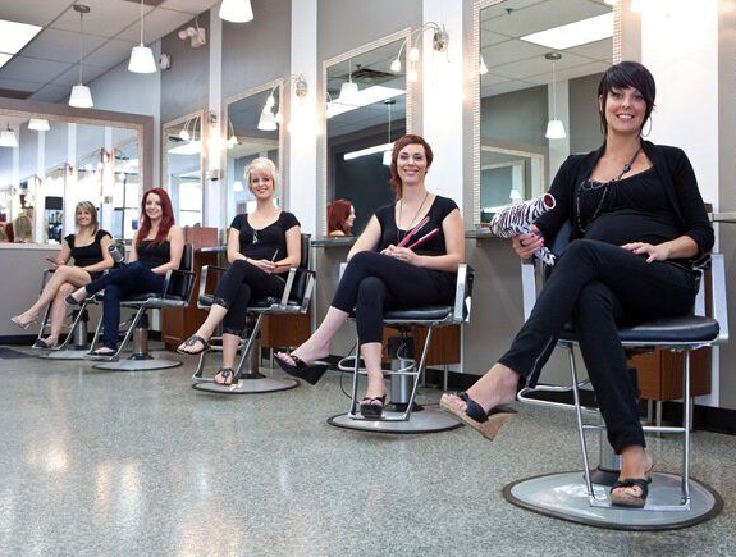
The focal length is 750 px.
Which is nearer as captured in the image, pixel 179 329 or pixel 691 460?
pixel 691 460

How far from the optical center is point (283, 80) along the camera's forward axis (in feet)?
17.8

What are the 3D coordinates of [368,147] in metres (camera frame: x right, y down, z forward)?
(0.00, -0.81, 4.65)

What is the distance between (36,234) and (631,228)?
20.7 feet

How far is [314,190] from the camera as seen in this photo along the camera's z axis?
5.14 metres

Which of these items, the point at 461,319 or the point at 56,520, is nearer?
the point at 56,520

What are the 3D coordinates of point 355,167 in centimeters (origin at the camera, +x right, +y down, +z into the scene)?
(-8, -71, 477)

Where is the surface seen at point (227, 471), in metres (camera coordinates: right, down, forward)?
(-0.42, 0.57, 2.20)

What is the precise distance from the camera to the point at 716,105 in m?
2.88

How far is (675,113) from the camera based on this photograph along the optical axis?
119 inches

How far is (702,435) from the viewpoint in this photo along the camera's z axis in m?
2.80

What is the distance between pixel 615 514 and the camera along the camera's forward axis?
1.74m

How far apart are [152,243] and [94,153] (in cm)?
296

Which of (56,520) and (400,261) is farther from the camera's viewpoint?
(400,261)

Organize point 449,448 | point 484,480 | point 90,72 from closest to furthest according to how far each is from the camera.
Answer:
point 484,480
point 449,448
point 90,72

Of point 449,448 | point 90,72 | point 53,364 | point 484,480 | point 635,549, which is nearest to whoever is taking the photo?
point 635,549

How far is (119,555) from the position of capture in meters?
1.49

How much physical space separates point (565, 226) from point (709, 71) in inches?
50.9

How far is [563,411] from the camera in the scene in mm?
3355

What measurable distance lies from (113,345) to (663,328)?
158 inches

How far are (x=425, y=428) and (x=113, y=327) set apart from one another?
286cm

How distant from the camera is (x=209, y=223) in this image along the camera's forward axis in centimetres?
645

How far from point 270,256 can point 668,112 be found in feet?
7.09
